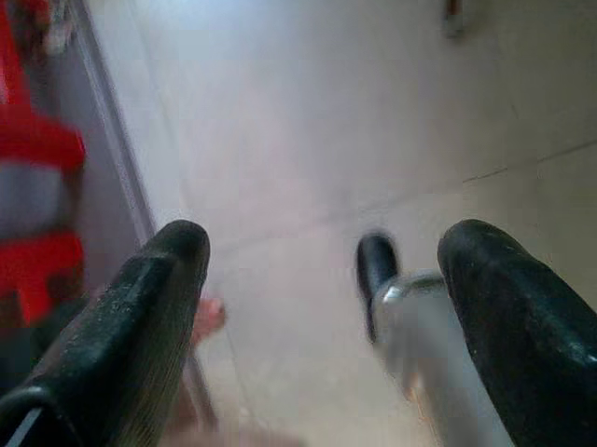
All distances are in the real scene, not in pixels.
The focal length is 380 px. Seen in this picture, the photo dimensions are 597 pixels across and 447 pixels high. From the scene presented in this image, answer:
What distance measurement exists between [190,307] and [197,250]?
0.54 inches

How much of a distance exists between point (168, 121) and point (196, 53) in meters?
0.125

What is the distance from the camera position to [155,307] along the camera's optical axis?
65mm

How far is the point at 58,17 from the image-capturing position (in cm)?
64.8

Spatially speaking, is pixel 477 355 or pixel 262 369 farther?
pixel 262 369

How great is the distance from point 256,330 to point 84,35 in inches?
23.26

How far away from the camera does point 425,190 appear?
61.3cm

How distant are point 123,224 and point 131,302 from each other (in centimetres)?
65.6

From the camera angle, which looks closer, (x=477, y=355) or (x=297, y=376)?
(x=477, y=355)

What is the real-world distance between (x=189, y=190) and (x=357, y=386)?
441mm

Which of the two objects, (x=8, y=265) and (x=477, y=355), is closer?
(x=477, y=355)

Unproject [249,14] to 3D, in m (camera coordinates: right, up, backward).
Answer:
(-0.088, 0.350, -0.628)

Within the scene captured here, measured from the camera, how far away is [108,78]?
65.0 centimetres

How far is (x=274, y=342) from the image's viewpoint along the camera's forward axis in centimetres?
64.7

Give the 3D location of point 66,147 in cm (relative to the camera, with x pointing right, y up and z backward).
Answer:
(-39.5, 12.7, -63.0)

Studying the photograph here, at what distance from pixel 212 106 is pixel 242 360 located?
0.437m

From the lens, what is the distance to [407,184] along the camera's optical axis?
0.616 metres

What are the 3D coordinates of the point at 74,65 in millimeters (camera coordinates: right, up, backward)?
(-398, 276, -654)

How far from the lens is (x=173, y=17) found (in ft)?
2.101

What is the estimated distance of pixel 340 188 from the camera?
2.055 ft

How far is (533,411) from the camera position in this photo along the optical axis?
2.51 inches
